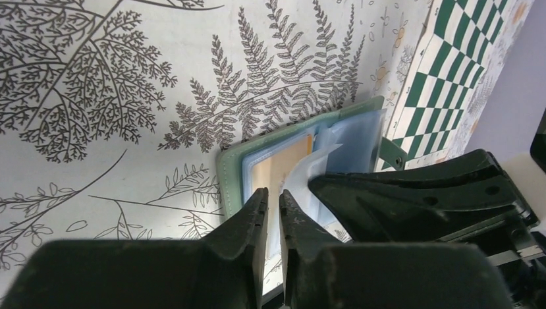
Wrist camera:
Is the spot at column 161, row 194 more in the foreground than the spot at column 236, row 207?
yes
Is the spot at column 497, row 219 more in the foreground than the spot at column 249, row 29?
no
Is the spot at column 122, row 58 more in the foreground than the spot at column 443, row 128?
yes
What's the range from the camera to the spot at column 473, row 119? No need to be exact.
Around 621 mm.
I'm wondering how far the spot at column 443, row 128 is from the spot at column 236, row 207. No need to be exact.
Straight line: 423 mm.
